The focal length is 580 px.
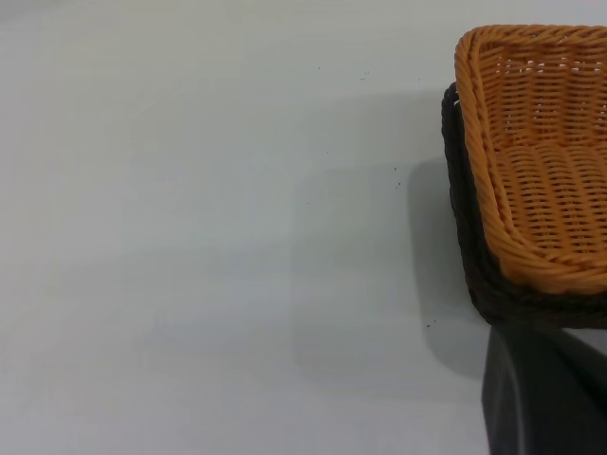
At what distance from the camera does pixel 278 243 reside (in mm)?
481

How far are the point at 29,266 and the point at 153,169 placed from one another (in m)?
0.13

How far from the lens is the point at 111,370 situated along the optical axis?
16.60 inches

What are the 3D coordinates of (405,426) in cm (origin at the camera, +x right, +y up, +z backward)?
(6.5, -13.1, -39.9)

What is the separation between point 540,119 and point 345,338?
23.6cm

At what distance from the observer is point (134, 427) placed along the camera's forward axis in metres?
0.40

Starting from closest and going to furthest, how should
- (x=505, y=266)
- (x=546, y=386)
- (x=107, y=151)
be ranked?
1. (x=546, y=386)
2. (x=505, y=266)
3. (x=107, y=151)

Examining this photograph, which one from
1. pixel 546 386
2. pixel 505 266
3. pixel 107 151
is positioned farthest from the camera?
pixel 107 151

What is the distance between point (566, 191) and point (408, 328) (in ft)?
0.54

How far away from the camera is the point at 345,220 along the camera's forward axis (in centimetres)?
49.2

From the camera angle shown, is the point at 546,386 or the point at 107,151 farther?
the point at 107,151

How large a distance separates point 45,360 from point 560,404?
413mm

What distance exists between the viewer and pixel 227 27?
0.63 metres

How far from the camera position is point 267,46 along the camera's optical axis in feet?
2.02

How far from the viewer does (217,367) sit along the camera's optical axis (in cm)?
42.2

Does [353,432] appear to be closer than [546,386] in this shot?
No

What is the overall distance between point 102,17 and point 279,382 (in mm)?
460

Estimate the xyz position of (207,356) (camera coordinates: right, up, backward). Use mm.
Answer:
(-75, -90, -427)

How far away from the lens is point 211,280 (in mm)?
462

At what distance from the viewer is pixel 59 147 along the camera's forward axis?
1.770 feet

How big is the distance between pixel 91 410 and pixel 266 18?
1.449ft

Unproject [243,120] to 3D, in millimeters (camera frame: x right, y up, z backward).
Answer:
(-64, 109, -557)

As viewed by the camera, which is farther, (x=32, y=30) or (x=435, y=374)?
(x=32, y=30)
